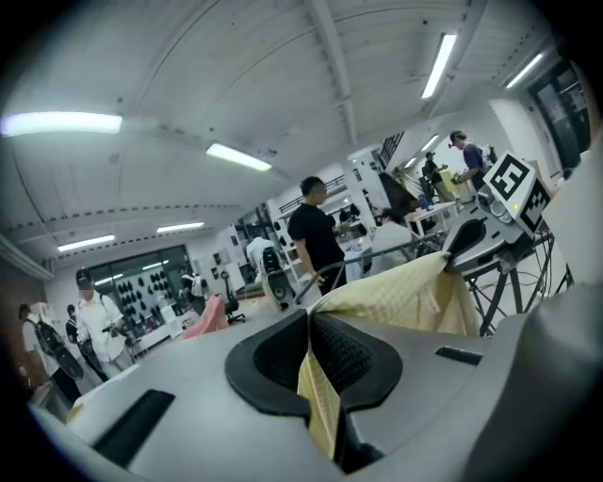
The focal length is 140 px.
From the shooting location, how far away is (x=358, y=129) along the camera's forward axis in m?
2.54

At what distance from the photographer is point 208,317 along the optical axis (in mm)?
1331

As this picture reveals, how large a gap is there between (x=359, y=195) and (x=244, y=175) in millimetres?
2652

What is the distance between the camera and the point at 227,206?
384.3 cm

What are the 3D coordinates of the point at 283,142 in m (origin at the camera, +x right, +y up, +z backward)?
(-0.399, 1.770, -2.289)

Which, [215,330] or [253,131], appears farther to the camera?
[253,131]

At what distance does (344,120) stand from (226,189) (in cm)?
290.8

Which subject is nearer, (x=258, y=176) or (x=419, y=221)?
(x=419, y=221)

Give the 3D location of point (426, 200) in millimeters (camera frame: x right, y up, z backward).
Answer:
(2115, 673, -1998)

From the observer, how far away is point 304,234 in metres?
1.20

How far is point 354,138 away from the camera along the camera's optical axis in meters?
2.60

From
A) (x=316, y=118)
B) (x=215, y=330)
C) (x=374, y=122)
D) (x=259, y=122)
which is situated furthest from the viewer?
(x=374, y=122)

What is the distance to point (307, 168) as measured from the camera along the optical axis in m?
3.49

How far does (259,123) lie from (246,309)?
13.024ft

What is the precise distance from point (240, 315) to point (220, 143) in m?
3.20

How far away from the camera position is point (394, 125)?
2480mm

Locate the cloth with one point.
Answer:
[315, 401]

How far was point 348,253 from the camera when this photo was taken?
2.13 metres
